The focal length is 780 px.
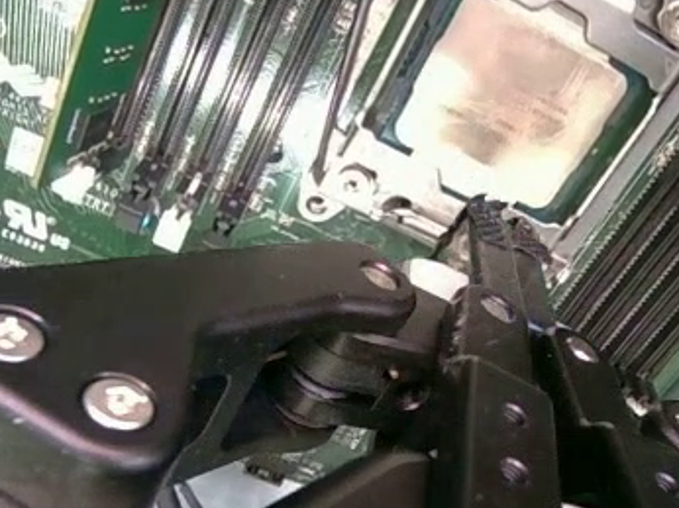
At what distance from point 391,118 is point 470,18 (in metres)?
0.029

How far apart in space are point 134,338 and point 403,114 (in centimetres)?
11.4

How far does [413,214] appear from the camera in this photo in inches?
7.69

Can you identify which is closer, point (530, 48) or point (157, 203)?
point (530, 48)

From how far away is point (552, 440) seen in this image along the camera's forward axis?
88 millimetres

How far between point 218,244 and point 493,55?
7.7cm

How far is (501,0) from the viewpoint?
16.7cm

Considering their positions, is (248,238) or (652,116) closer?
(652,116)

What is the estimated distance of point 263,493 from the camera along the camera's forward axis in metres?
0.275

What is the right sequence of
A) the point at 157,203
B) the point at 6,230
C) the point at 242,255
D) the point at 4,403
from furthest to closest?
the point at 6,230, the point at 157,203, the point at 242,255, the point at 4,403

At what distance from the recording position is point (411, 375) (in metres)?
0.113

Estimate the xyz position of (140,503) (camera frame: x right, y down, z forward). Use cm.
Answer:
(-1.8, 2.2, 7.0)

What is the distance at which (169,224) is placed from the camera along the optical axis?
0.624 ft

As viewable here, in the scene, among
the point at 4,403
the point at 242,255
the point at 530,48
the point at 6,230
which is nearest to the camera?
the point at 4,403

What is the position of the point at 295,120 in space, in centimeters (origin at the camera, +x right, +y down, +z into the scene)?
(-1.0, -3.2, 19.0)

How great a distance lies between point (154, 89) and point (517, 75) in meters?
0.083

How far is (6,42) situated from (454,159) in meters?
0.106

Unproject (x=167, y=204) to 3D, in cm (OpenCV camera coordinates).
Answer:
(-4.0, -1.1, 19.3)

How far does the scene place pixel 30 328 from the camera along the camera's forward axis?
7.5cm

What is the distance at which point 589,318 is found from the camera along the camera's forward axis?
0.687 feet

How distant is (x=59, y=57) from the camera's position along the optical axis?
0.190 metres

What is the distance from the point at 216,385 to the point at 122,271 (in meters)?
0.018
